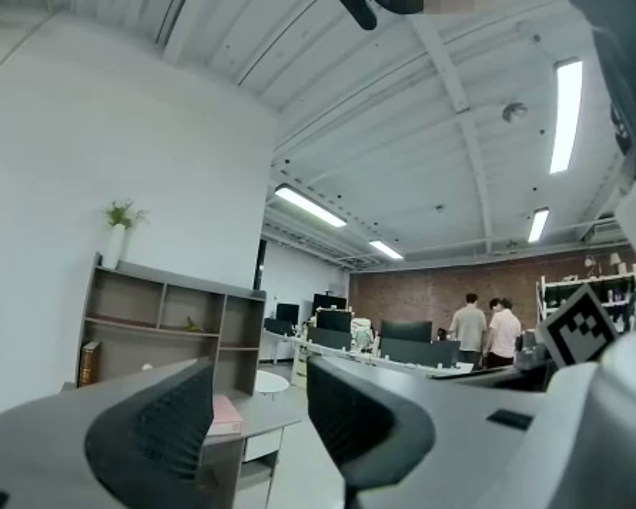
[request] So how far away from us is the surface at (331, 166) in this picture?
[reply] Approximately 246.5 centimetres
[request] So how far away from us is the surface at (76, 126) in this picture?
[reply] Approximately 51.6 centimetres
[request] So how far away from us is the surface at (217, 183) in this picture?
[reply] Approximately 114.1 centimetres
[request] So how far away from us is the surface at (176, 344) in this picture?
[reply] Approximately 84.9 centimetres
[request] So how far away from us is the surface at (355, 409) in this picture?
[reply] Approximately 8.1 centimetres
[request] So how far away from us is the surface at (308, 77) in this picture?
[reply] Approximately 140.7 centimetres
